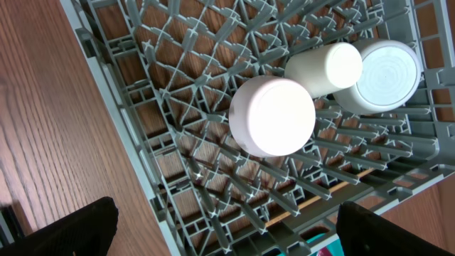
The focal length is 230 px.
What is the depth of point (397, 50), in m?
0.314
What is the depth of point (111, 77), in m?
0.261
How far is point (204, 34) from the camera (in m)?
0.346
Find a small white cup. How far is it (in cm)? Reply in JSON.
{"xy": [272, 114], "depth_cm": 29.0}
